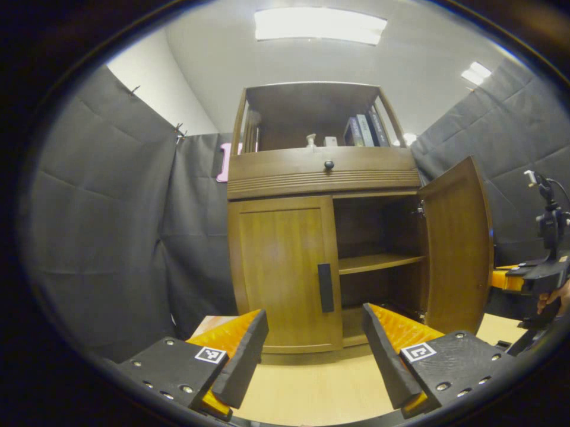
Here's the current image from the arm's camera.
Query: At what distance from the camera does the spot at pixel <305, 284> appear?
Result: 15.4 inches
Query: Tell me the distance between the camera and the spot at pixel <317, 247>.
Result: 15.8 inches
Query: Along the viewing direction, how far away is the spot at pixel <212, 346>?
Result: 3.0 inches
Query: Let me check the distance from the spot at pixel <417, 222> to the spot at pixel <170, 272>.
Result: 41.3 inches
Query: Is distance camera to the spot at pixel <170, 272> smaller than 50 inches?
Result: yes
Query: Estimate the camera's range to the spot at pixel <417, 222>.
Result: 16.9 inches
